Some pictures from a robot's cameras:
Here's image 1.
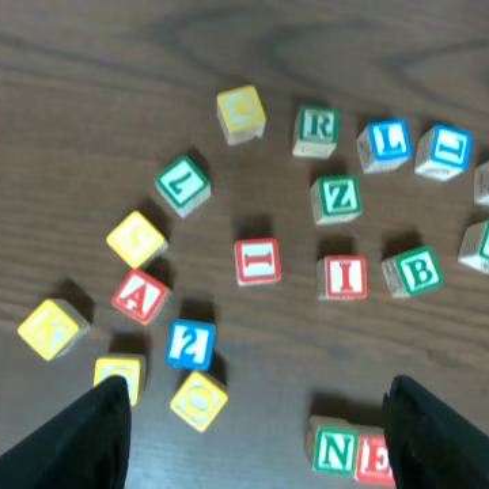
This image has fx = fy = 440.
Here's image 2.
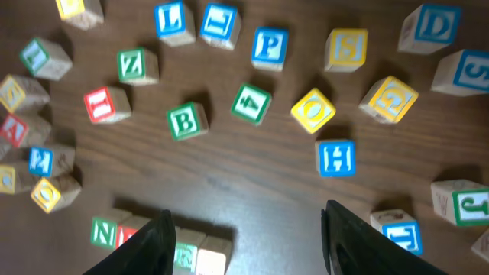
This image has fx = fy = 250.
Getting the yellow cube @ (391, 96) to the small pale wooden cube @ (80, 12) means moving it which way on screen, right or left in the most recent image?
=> Left
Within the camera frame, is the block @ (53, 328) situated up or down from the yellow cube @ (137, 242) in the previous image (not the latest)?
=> Down
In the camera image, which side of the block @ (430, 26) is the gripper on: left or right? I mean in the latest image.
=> Left
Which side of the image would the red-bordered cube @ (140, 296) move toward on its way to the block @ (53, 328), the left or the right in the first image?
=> Left
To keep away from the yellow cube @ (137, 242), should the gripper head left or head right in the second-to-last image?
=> Right
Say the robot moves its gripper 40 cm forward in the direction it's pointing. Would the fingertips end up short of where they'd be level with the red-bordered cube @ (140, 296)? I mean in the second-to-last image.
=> No
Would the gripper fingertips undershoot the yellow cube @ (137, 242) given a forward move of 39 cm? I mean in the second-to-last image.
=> No
